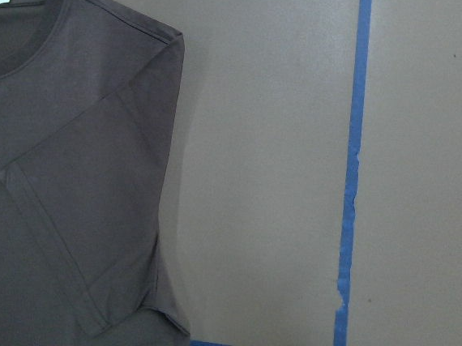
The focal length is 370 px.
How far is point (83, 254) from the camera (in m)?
0.34
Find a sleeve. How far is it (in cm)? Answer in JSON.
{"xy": [84, 188], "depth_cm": 34.5}
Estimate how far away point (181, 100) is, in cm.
34.3
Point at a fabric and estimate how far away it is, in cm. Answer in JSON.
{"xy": [62, 78], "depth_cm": 35.9}
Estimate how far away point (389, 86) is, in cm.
32.1
